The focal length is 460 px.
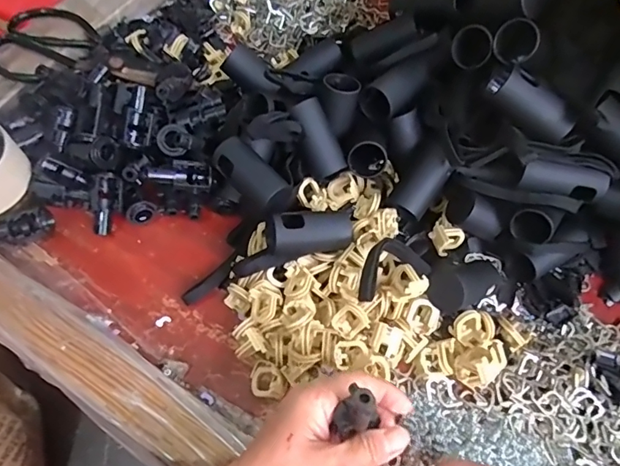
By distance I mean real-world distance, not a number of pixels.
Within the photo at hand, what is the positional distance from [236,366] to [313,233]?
4.66 inches

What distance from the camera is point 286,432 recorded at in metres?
0.25

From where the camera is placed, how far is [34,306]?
352 mm

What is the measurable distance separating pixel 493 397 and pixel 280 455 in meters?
0.18

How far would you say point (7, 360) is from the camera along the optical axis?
1.01m

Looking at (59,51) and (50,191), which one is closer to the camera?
(50,191)

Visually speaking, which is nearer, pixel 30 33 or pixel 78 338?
pixel 78 338

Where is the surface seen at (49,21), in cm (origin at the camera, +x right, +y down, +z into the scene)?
(-26.9, -21.9, 47.6)

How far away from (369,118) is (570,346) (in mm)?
236

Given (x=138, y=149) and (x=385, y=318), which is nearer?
(x=385, y=318)

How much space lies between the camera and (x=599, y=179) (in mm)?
329

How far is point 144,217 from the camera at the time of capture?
0.40 m

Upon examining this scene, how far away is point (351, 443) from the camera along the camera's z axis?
0.26 m

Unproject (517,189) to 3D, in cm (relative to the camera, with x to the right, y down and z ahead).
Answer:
(15.6, -3.3, 34.6)

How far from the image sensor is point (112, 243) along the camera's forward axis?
40.1cm

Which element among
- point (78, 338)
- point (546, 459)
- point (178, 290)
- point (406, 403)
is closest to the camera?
point (406, 403)

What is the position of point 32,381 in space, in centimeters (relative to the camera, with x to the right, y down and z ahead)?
(-62.1, 33.1, 102.7)

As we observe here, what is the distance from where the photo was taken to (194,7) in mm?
529

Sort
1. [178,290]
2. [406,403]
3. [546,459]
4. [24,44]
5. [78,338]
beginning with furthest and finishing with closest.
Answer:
[24,44] → [178,290] → [78,338] → [546,459] → [406,403]

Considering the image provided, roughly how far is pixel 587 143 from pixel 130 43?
0.43 metres

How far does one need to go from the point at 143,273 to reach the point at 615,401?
0.38 m

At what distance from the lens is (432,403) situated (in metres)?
0.34

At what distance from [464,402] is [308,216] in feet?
0.59
